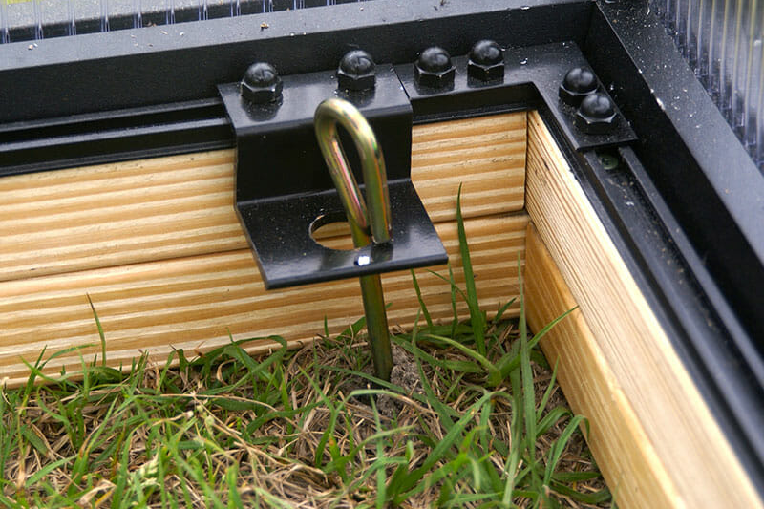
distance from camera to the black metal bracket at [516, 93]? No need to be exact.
The black metal bracket at [516, 93] appears at a camera distance of 0.64 meters.
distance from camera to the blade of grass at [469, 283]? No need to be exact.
The blade of grass at [469, 283] appears at a camera distance of 0.65 meters.
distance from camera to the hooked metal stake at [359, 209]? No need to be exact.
The hooked metal stake at [359, 209] appears at a camera distance of 0.60 meters.
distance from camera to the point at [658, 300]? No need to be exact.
The point at [658, 300] appears at a camera distance of 0.57 meters.
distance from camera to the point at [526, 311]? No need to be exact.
The point at [526, 311] appears at a camera distance of 0.67 meters.
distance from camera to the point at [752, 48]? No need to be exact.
The point at [752, 48] appears at a camera distance of 0.60 meters.
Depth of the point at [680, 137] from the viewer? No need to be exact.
From the viewpoint of this photo, the point at [680, 137] is 0.59 meters away.
